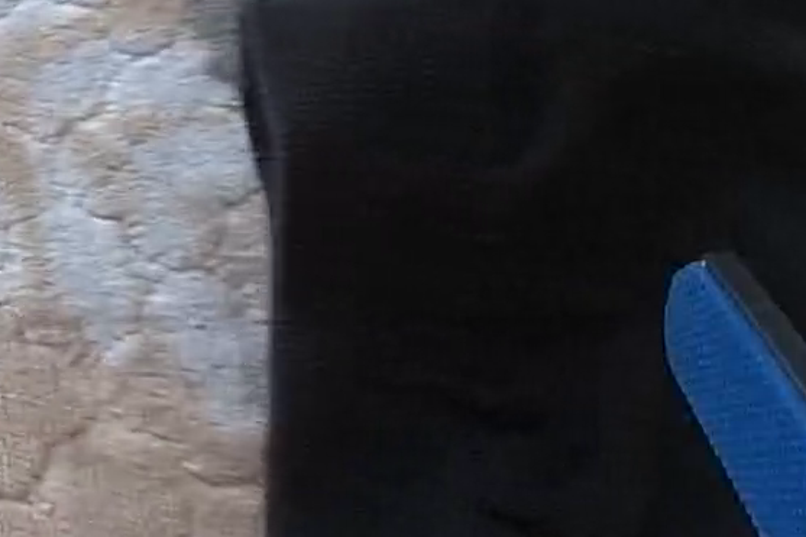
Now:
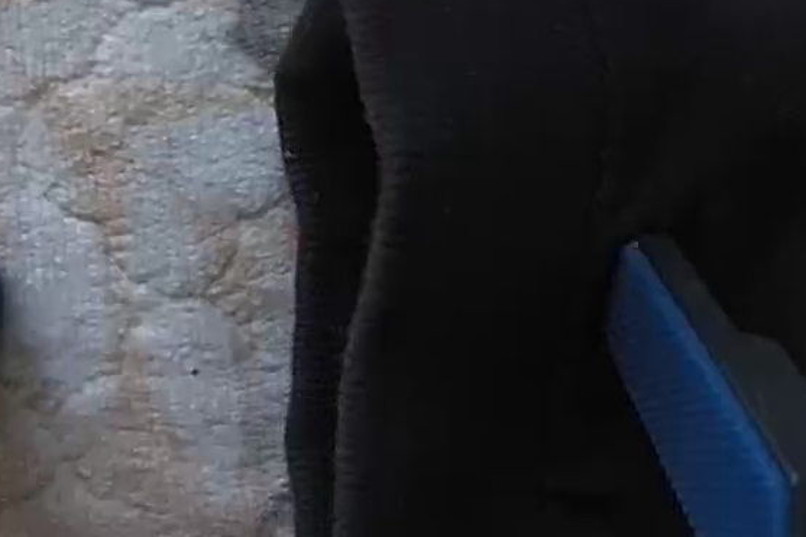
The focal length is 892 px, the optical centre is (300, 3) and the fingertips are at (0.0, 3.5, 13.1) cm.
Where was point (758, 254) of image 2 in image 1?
[726, 194]
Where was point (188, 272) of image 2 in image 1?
[188, 250]
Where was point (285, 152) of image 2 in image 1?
[254, 152]
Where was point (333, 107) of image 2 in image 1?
[258, 111]
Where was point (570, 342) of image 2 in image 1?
[481, 273]
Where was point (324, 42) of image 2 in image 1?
[245, 63]
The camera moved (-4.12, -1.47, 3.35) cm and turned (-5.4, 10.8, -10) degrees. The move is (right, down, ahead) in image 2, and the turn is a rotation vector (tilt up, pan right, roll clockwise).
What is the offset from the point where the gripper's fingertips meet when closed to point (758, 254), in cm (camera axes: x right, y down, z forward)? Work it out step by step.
Match in image 1: (726, 194)
Lens distortion: too large to triangulate
Estimated depth ≈ 13.8 cm
Right of the camera ≈ 8.1 cm
Down from the camera ≈ 4.4 cm
From the fingertips = (right, down, depth) - fingertips = (8.1, 4.4, 13.8) - (0.0, 3.5, 13.1) = (8.1, 0.9, 0.7) cm
Between the fingers? no
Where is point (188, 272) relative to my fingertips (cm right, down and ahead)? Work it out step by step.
Match in image 1: (188, 250)
Lens distortion: small
Without the rotation = (188, 250) rotated by (5.4, -10.8, 10) degrees = (-20, 133)
Parallax in x = -20 - 188 = -208 px
Pixels from centre = -20 - 300 = -320 px
Depth = (focal length · move right - pixels from centre · move ahead) / parallax = (892 · (-4.12) - (-320) · 3.35) / (-208) = (-3675.04 - (-1072)) / (-208) = -2603.04 / (-208) = 12.5 cm
Right of the camera = (x - centre x) · depth / focal length = (188 - 300) · 12.5 / 892 = -1.6 cm
Down from the camera = (y - centre y) · depth / focal length = (272 - 3) · 12.5 / 892 = 3.8 cm
From the fingertips = (right, down, depth) - fingertips = (-1.6, 3.8, 12.5) - (0.0, 3.5, 13.1) = (-1.6, 0.3, -0.6) cm
Between the fingers? yes
